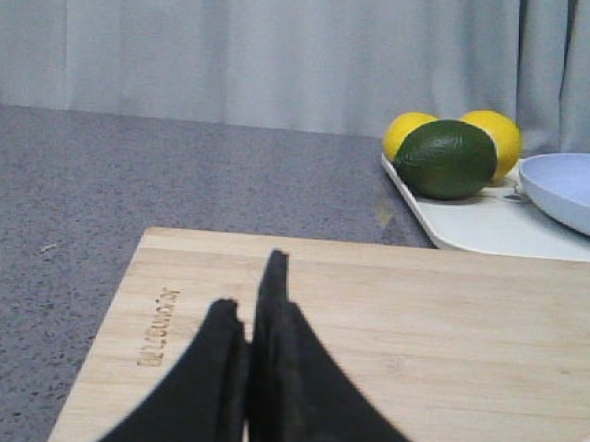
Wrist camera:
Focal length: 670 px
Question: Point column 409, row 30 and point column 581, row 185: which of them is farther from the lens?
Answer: Of point column 409, row 30 and point column 581, row 185, the one farther from the camera is point column 409, row 30.

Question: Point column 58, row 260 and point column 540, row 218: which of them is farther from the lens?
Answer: Of point column 58, row 260 and point column 540, row 218, the one farther from the camera is point column 540, row 218.

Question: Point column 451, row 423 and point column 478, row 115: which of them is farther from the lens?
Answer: Of point column 451, row 423 and point column 478, row 115, the one farther from the camera is point column 478, row 115.

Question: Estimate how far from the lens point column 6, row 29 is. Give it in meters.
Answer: Judging by eye, point column 6, row 29 is 0.727 m from the camera.

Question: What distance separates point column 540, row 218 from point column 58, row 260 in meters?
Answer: distance from point column 540, row 218 to point column 58, row 260 is roughly 0.376 m

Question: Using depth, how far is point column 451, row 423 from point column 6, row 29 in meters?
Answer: The segment joining point column 451, row 423 and point column 6, row 29 has a length of 0.668 m.

